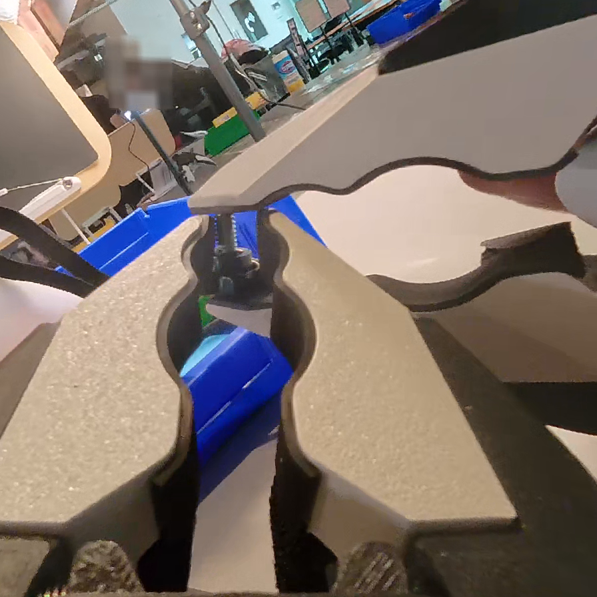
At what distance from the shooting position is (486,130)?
0.109 metres

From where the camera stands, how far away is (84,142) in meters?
0.624

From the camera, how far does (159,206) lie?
0.470 metres

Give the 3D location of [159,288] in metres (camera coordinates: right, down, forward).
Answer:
(-0.027, -0.002, 0.101)

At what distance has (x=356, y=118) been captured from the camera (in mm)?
116

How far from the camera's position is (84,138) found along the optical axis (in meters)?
0.625

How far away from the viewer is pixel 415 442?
77mm

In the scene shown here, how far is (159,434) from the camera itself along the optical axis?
0.074m

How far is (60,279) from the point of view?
333mm

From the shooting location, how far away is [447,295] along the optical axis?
126 millimetres
